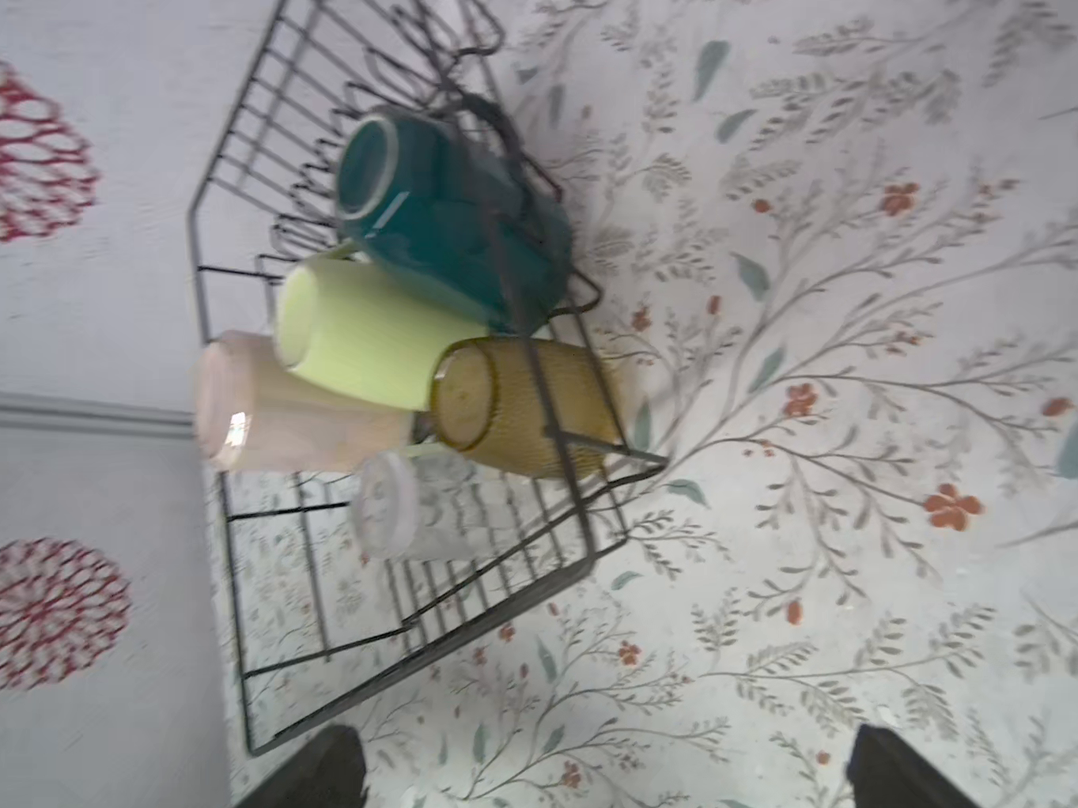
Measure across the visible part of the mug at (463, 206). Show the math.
Real size ≈ 7.6 cm
Opposite edges: (412, 290), (494, 155)
Apparent size = √((494 − 412)² + (290 − 155)²) = 158 px
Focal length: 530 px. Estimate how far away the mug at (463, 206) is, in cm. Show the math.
Distance from the camera = focal length × real size ÷ apparent size = 530 × 7.6 ÷ 158 = 25.5 cm
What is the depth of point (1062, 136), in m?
0.199
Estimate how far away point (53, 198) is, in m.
0.489
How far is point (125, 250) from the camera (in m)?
0.556
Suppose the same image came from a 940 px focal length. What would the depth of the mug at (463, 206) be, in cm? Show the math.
Distance from the camera = focal length × real size ÷ apparent size = 940 × 7.6 ÷ 158 = 45.2 cm
